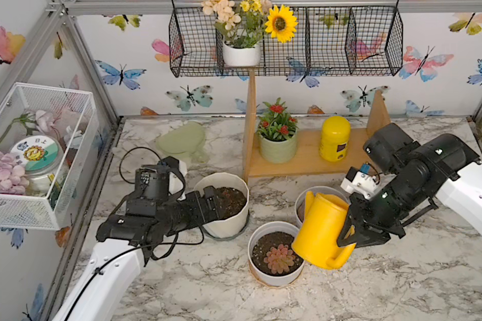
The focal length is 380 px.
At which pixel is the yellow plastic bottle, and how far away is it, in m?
(336, 130), 0.960 m
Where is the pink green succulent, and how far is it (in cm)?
(278, 259), 82.4 cm
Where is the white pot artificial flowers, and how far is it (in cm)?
(241, 29), 95.7 cm
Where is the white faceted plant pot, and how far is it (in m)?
(231, 192), 0.961 m
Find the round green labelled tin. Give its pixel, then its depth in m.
(36, 154), 0.666 m
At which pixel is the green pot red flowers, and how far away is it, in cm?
(277, 129), 93.8 cm
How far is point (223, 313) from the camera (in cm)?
85.3
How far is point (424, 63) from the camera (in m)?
1.122
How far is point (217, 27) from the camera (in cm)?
88.4
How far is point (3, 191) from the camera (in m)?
0.605
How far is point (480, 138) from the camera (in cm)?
122.4
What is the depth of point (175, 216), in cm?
68.7
